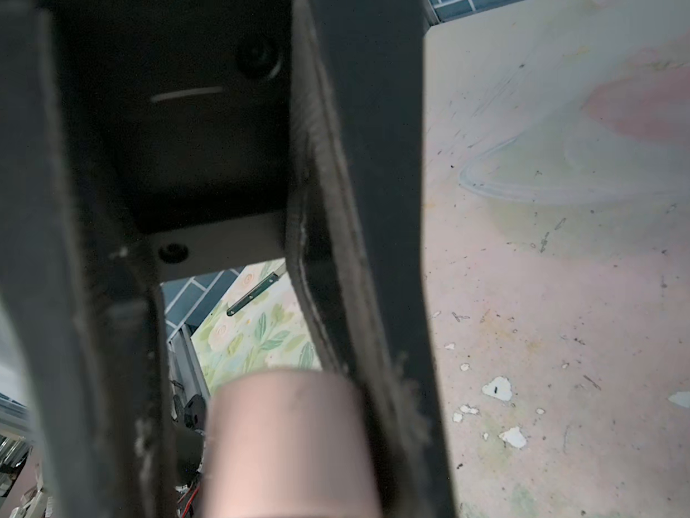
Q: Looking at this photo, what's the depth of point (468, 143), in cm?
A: Approximately 50.8 centimeters
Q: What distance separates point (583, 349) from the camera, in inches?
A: Approximately 11.9 inches
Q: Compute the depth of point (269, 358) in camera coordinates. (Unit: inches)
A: Approximately 19.7 inches
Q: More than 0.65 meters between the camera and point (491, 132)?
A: No
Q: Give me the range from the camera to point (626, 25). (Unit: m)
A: Approximately 0.466 meters
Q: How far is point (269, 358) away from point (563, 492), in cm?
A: Approximately 34.1 centimeters
